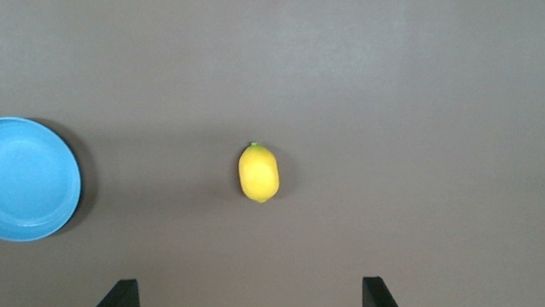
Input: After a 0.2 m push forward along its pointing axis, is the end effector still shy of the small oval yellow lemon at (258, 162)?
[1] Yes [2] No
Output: 1
